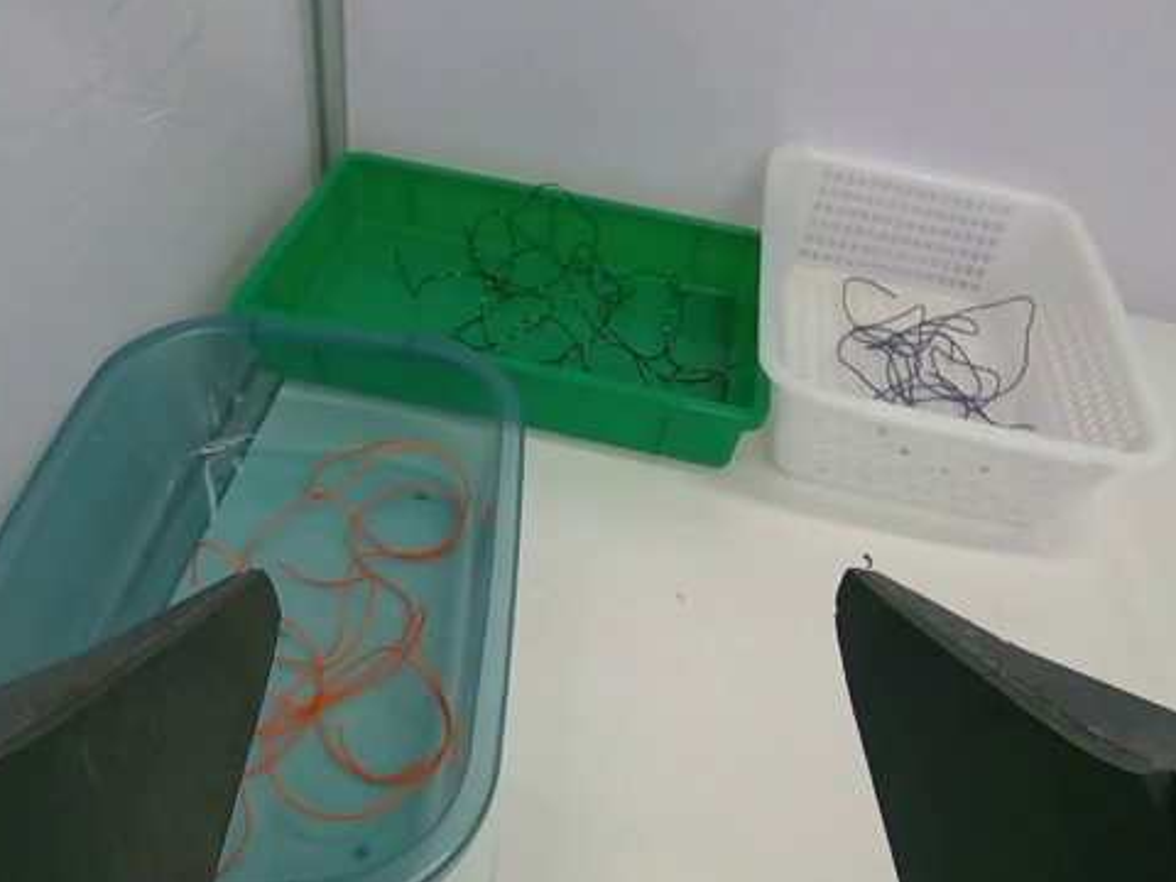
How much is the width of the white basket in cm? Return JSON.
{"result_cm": 26.2}
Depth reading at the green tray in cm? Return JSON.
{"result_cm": 81.2}
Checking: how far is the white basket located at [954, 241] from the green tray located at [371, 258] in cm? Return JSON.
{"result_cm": 51.0}
